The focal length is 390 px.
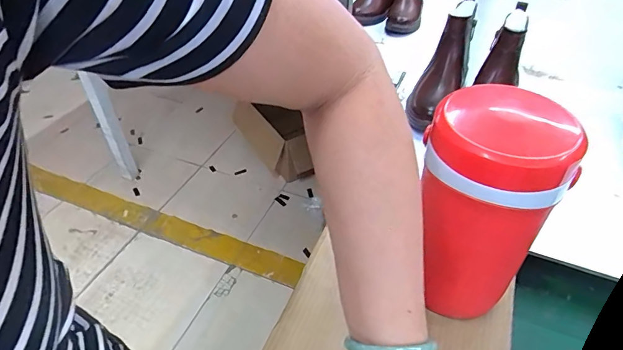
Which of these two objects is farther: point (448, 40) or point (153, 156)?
point (153, 156)

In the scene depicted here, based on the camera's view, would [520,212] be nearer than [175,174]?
Yes

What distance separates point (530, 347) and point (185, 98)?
1.99m

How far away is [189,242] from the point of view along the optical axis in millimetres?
1452

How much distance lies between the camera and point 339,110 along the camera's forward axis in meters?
0.25

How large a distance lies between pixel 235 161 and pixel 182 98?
592 millimetres

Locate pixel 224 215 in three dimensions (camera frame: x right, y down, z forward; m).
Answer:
(-0.358, 0.168, 1.622)

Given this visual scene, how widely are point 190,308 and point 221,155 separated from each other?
29.59 inches

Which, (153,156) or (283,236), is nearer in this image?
(283,236)

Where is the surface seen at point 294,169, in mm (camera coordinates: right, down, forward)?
(-71, -22, 1631)

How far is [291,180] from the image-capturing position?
1674 mm

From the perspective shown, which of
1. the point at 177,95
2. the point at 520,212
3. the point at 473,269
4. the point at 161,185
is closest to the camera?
the point at 520,212

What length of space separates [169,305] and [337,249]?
118.2cm

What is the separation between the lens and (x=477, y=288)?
0.40 meters

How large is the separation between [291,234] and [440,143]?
4.030 ft

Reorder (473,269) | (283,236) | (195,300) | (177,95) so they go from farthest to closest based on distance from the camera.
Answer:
(177,95), (283,236), (195,300), (473,269)

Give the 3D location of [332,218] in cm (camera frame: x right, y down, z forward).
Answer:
(1.5, 3.0, 27.3)

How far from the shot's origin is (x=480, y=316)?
0.44 metres

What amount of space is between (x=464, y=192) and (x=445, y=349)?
0.663 ft

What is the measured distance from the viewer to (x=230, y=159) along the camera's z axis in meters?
1.78

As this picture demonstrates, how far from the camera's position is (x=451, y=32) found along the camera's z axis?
0.69 m

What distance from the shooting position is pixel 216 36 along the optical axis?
0.597ft

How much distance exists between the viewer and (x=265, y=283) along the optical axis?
134.0cm
